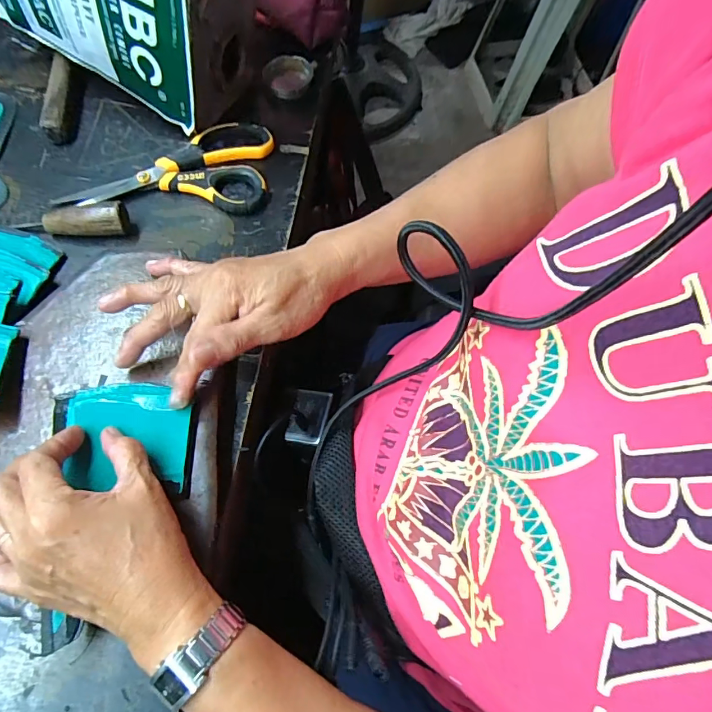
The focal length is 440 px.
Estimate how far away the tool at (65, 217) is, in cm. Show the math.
Edge pixels: (13, 228), (130, 222)
Actual span across the line of sight ≈ 10.0 cm
Apparent span = √((130 - 13)² + (228 - 222)²) = 117 px
Depth = focal length × actual span / apparent span = 440 × 10.0 / 117 = 37.6 cm
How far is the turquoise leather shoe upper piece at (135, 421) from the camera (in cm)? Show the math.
Edge pixels: (62, 426), (191, 426)
Actual span across the line of sight ≈ 8.7 cm
Apparent span = 191 - 62 = 129 px
Depth = focal length × actual span / apparent span = 440 × 8.7 / 129 = 29.7 cm
